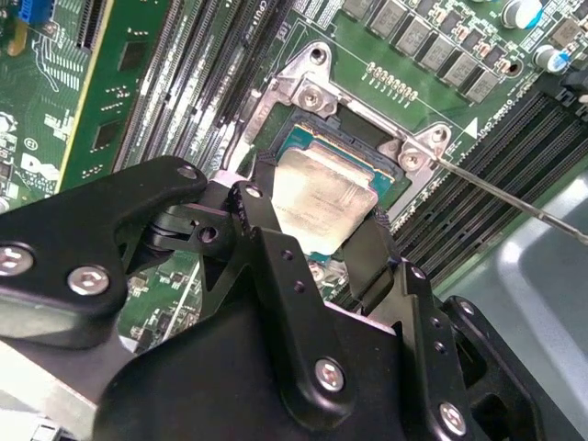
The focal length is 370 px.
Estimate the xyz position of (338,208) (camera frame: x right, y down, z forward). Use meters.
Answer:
(0.018, -0.004, 0.146)

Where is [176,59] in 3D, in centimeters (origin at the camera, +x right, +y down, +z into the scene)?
(-4.0, -5.5, 12.6)

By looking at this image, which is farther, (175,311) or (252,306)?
(175,311)

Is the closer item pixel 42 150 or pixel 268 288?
pixel 268 288

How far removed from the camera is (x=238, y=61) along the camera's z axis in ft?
0.414

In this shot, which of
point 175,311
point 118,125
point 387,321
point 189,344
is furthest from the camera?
point 175,311

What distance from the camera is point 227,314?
2.87 inches

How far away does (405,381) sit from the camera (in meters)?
0.077

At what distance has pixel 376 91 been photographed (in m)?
0.133

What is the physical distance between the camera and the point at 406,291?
0.106 meters

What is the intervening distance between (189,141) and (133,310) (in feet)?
0.367

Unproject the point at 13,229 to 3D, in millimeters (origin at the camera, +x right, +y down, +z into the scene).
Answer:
(-47, 2, 61)

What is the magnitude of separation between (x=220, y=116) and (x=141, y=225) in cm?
6.6

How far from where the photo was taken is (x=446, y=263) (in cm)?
17.6

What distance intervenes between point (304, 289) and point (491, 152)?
109mm

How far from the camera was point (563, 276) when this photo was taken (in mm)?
143

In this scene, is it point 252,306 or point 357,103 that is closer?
point 252,306

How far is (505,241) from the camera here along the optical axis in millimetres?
170

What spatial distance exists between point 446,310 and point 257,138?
0.090 meters

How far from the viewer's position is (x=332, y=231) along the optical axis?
153 mm

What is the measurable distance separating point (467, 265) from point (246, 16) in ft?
0.483

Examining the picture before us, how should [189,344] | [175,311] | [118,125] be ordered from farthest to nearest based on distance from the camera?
1. [175,311]
2. [118,125]
3. [189,344]

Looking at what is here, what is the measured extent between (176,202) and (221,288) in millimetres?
26
